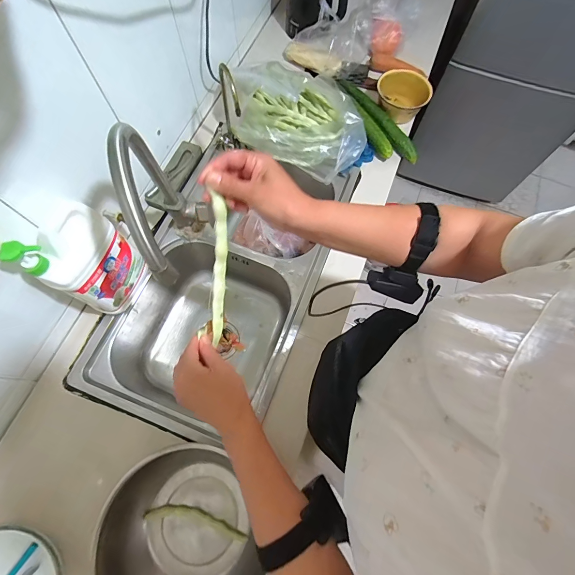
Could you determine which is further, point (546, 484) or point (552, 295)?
point (552, 295)

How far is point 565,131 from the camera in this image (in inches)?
52.89

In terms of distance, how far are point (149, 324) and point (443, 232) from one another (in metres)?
0.70

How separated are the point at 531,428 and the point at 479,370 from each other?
2.08 inches

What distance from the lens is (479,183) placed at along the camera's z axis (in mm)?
1700

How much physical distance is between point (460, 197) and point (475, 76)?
68.3cm

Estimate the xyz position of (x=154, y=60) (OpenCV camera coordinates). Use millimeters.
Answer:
(-282, -479, 682)

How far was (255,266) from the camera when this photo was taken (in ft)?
2.63

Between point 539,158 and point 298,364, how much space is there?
1.58 m

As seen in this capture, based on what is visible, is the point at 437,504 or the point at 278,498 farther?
the point at 278,498

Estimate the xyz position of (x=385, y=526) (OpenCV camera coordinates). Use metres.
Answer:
(0.074, 0.179, 0.241)

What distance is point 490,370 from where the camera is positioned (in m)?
0.24

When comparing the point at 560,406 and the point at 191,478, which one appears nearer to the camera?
the point at 560,406

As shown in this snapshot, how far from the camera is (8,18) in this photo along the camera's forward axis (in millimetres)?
409

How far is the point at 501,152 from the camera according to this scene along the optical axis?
151.1cm

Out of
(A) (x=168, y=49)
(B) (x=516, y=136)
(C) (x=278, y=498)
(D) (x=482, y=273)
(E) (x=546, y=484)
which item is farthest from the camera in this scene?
(B) (x=516, y=136)

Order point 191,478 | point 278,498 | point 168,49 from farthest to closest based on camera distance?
1. point 168,49
2. point 191,478
3. point 278,498

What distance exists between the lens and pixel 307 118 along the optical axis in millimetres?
851

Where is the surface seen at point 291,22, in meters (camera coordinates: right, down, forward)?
(0.013, -0.848, 1.029)

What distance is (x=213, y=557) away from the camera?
0.58 meters

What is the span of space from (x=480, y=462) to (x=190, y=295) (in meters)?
0.83

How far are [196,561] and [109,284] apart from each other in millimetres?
521

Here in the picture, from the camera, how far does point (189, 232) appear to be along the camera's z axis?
78.1 centimetres
